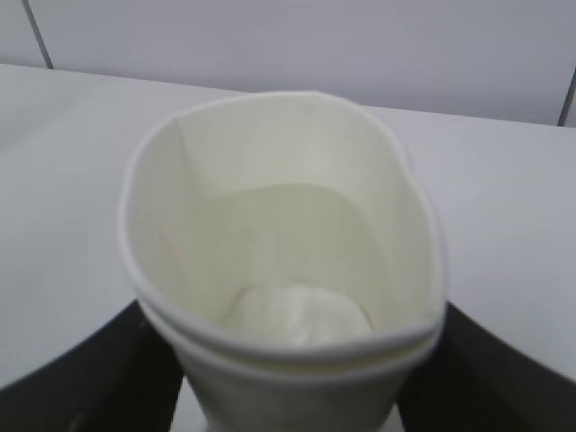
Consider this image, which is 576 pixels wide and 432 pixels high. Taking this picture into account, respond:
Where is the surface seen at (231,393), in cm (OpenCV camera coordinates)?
(-1.1, 3.5, 8.0)

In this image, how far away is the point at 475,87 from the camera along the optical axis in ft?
0.92

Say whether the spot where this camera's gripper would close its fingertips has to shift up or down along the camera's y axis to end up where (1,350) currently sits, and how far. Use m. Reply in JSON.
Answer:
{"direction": "down", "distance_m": 0.032}

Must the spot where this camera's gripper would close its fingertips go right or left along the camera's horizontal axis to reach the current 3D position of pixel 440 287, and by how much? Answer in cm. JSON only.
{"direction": "right", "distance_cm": 5.8}

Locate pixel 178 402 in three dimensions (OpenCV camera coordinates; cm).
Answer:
(-3.6, 6.7, 14.6)

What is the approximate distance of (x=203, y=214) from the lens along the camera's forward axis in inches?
5.26

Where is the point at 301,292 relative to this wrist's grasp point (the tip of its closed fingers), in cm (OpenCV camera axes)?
(0.6, 0.9, 4.4)

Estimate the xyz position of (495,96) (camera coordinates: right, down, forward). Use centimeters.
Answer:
(12.9, -6.4, 27.9)

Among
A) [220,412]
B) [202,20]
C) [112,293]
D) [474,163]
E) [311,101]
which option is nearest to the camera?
[220,412]

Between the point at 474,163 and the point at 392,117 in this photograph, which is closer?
the point at 474,163

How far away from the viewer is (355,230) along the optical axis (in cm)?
13.6

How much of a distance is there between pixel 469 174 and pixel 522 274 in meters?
0.07

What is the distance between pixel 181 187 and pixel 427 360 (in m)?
0.08

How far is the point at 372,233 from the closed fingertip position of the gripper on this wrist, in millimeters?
31

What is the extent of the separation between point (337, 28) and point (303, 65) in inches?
1.44

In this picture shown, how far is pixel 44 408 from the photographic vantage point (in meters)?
0.06

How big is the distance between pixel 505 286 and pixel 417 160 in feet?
0.29

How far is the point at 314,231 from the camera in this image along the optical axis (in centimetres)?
14.8

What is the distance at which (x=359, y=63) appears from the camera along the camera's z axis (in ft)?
0.98

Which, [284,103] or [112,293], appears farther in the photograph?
[112,293]

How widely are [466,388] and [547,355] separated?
0.10 m

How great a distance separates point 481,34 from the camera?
0.26 meters

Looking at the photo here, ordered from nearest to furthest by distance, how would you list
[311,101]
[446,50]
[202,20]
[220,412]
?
[220,412]
[311,101]
[446,50]
[202,20]

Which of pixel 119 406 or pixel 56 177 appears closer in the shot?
pixel 119 406

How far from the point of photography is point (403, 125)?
273mm

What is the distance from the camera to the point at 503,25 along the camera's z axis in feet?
0.83

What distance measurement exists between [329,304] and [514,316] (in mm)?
67
